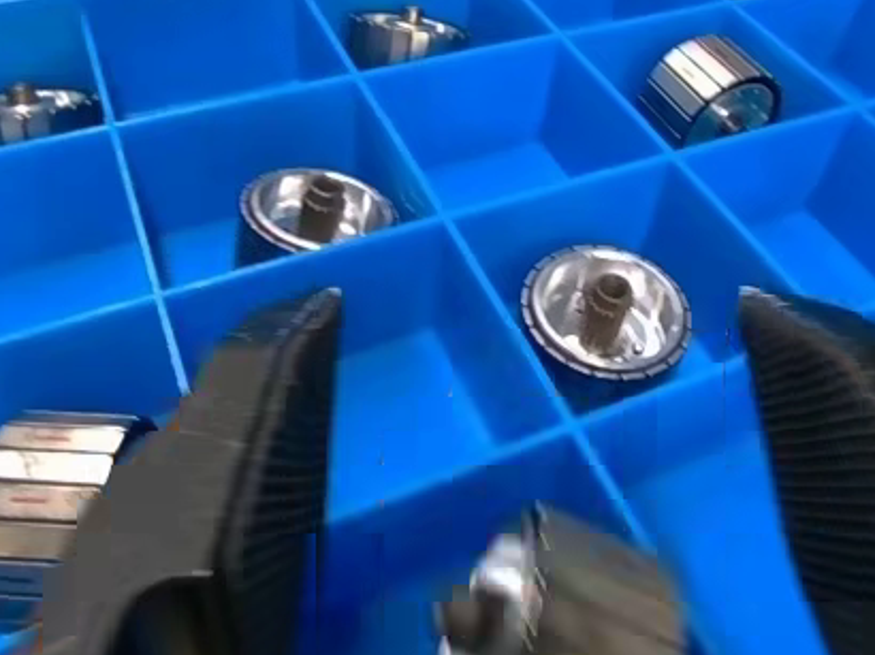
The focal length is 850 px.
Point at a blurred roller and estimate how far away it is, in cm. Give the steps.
Location: (560, 641)
Edges: (440, 620), (681, 620)
Span in pixels = 681 - 440 = 241 px
Real span: about 2.8 cm
Distance from the camera = focal length * real span / span in pixels = 850 * 2.8 / 241 = 9.9 cm
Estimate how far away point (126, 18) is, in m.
0.205
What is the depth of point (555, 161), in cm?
22.0
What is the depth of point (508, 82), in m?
0.210
